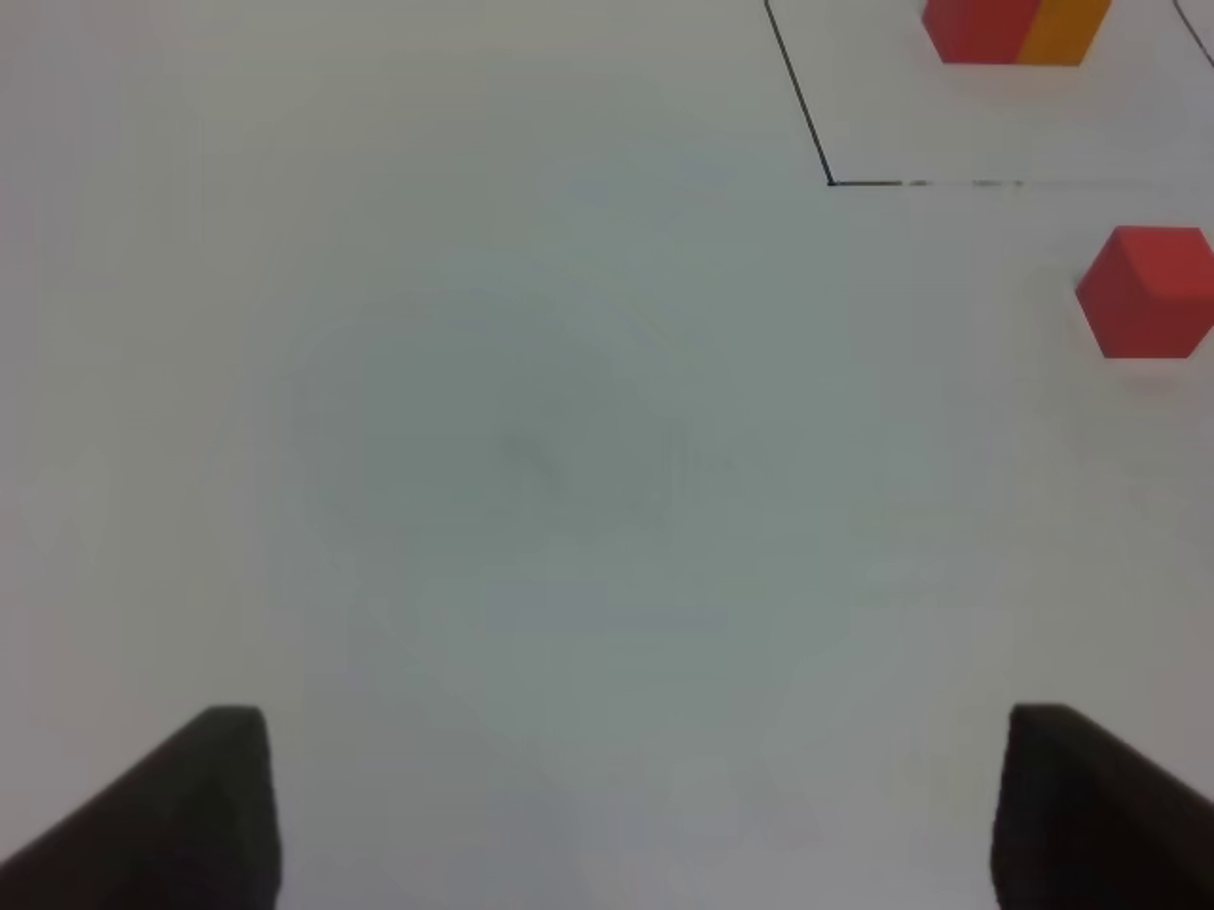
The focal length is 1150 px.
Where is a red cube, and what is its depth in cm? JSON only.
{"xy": [1146, 289], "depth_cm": 46.3}
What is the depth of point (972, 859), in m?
0.36
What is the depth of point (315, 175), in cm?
52.1
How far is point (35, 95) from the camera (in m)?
0.54
